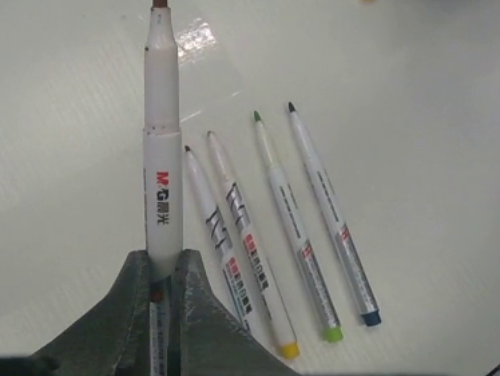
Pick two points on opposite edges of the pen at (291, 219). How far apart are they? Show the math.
Physical size: about 13.2 cm
Edge pixels: (254, 116), (335, 340)
Size in the image = sqrt((335 - 254)^2 + (340 - 116)^2) = 238 px
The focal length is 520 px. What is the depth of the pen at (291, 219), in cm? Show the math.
Distance from the camera = focal length * physical size / size in the image = 520 * 13.2 / 238 = 28.8 cm
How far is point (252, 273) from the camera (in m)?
0.281
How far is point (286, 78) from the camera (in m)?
0.318
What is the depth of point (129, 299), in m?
0.105
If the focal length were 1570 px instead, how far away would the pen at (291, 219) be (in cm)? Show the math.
Distance from the camera = focal length * physical size / size in the image = 1570 * 13.2 / 238 = 87.1 cm
